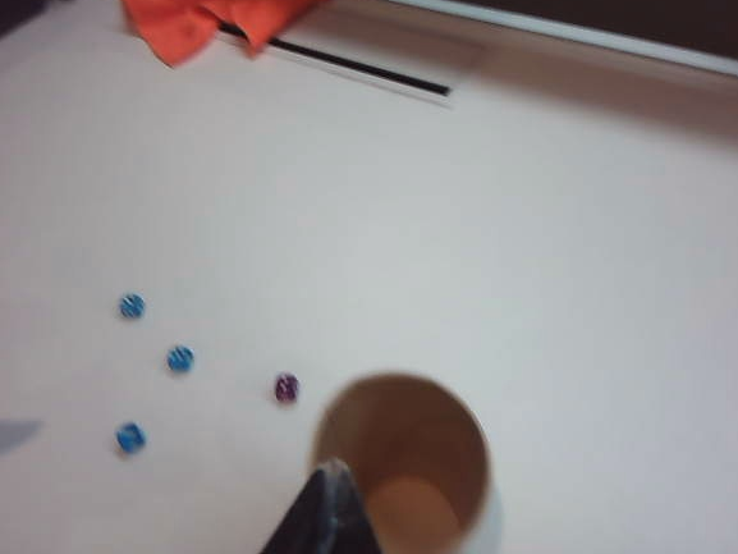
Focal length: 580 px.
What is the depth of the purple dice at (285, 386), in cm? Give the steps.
True span: about 2.0 cm
Endpoints: (285, 372), (285, 404)
Span in pixels = 404 - 372 = 32 px
Distance = focal length * true span / span in pixels = 580 * 2.0 / 32 = 36.2 cm
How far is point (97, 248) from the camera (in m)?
0.448
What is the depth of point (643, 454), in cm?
31.7
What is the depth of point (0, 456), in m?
0.340
